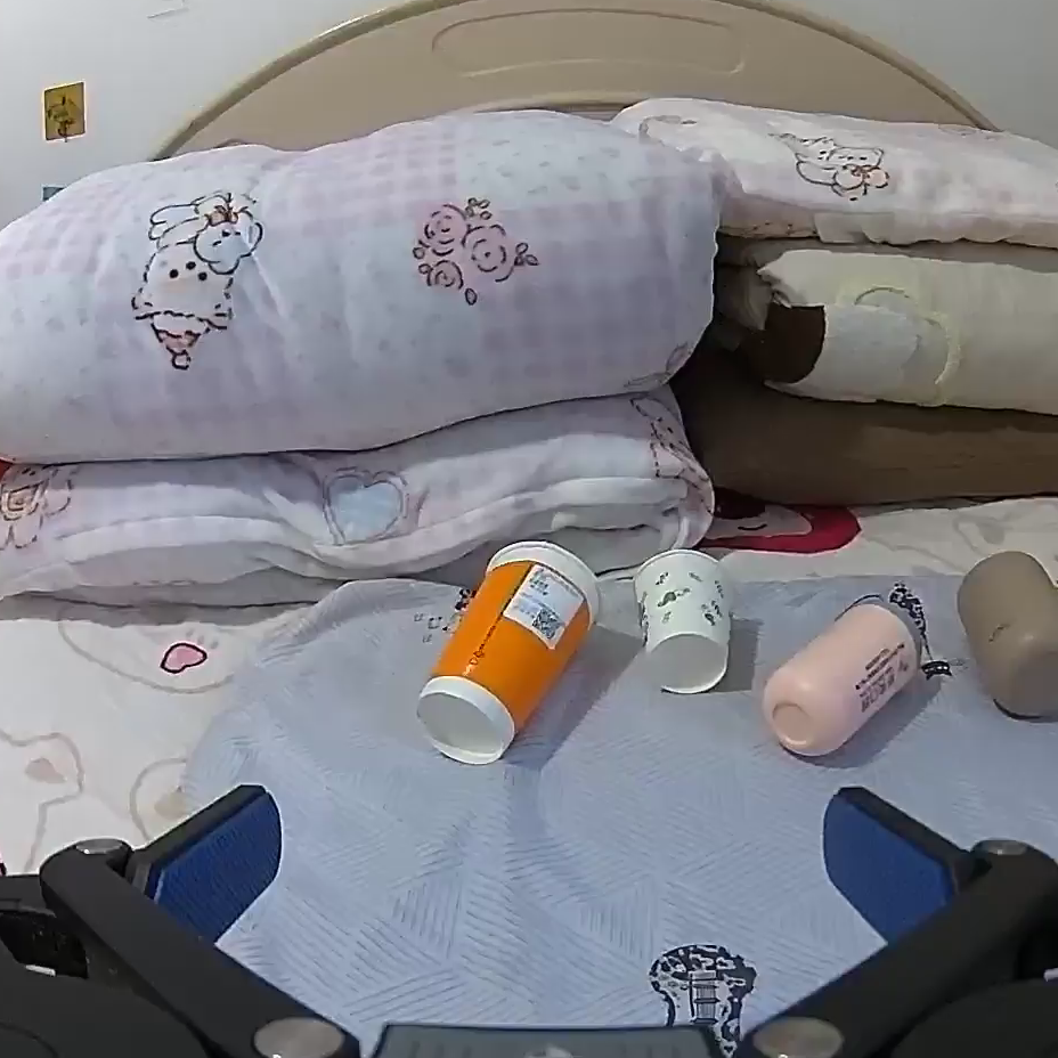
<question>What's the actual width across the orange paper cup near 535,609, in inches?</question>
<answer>Best guess: 3 inches.</answer>
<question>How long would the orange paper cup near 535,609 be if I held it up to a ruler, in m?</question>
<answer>It's 0.15 metres long.</answer>
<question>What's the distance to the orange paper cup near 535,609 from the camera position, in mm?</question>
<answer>Roughly 535 millimetres.</answer>
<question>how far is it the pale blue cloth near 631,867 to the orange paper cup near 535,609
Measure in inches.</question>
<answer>That's roughly 7 inches.</answer>
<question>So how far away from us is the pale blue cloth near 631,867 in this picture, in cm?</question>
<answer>It's about 44 centimetres away.</answer>
